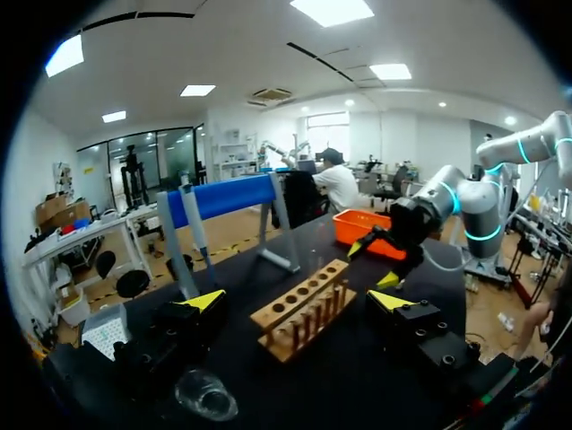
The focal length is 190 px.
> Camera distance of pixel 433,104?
279 cm.
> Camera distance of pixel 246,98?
395 cm.
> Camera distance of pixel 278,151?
293 cm.
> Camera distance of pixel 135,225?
239 cm.
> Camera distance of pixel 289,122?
589 cm.
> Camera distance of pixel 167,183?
492 cm.
